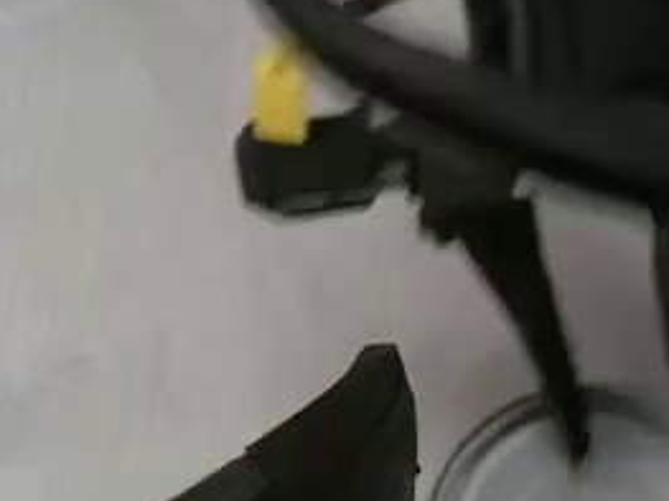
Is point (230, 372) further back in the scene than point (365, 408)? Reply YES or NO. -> YES
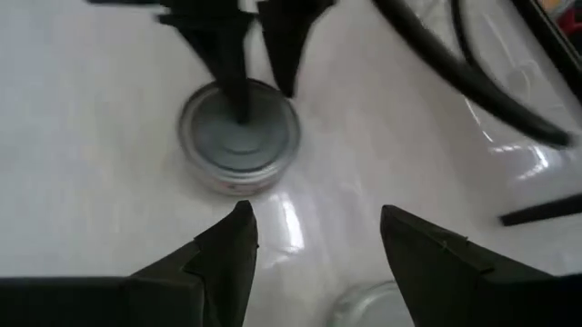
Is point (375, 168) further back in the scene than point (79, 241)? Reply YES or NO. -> YES
